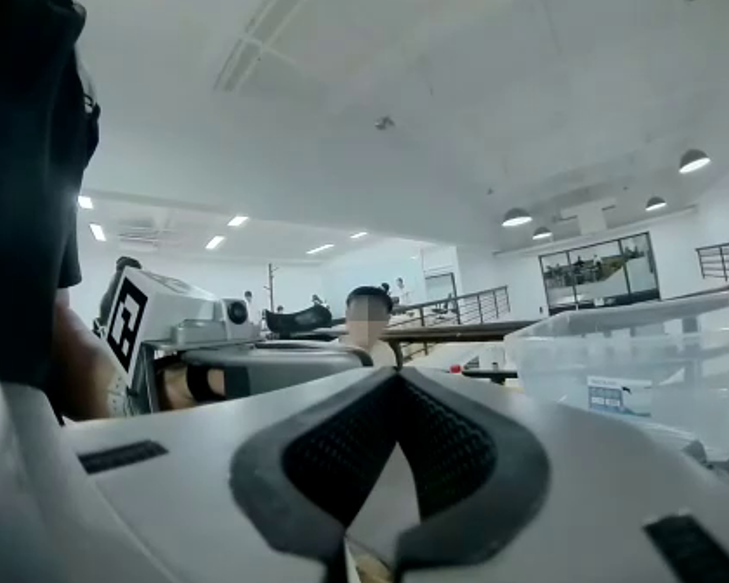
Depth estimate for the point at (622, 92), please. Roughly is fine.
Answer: Close to 190 cm.
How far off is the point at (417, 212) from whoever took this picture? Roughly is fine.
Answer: It's about 436 cm away.
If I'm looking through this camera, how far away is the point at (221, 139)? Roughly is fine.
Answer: It's about 230 cm away.
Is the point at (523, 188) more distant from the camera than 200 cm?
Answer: yes
